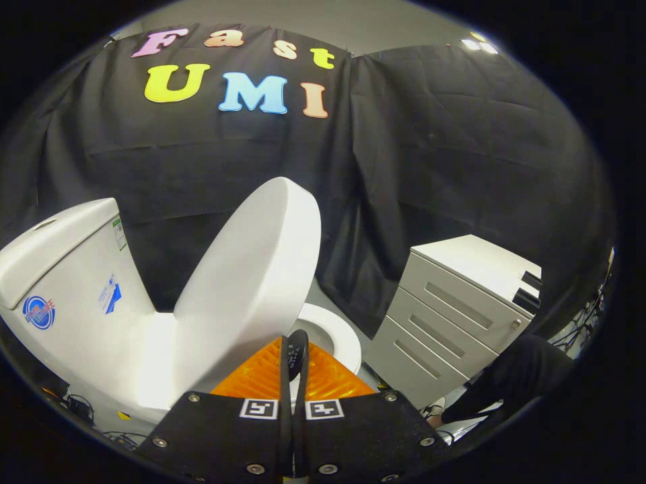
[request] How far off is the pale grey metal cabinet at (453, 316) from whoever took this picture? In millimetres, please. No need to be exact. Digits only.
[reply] 403
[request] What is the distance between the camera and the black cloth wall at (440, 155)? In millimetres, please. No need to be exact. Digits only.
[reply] 870
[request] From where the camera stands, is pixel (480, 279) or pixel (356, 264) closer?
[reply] pixel (480, 279)
